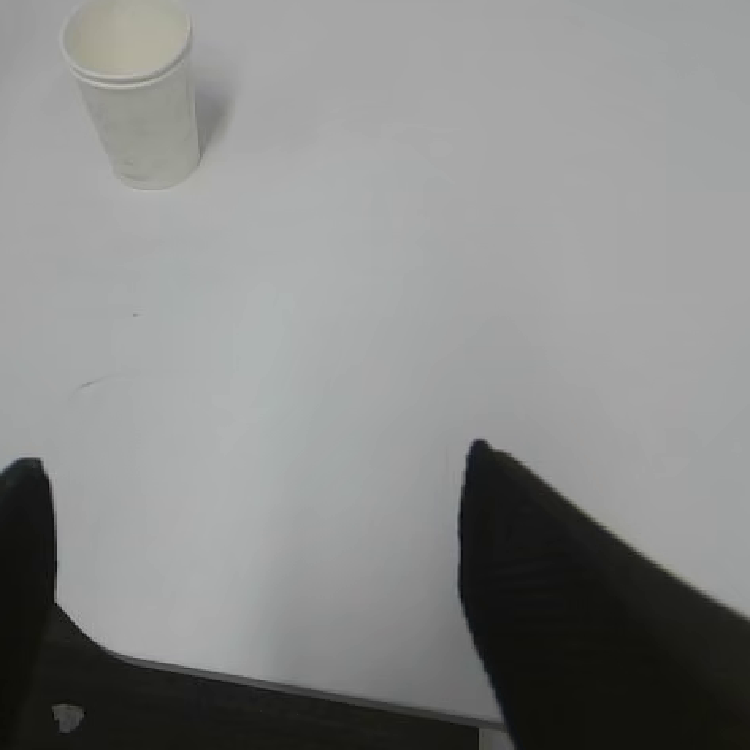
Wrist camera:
Operator: what correction lines the end effector up with the cup at x=132, y=89? horizontal and vertical
Robot: 56mm to the left and 26mm up, roughly.
Operator: Given the gripper's current pointing direction, how far ahead of the fingertips is the cup at x=132, y=89?
Robot: Close to 309mm.
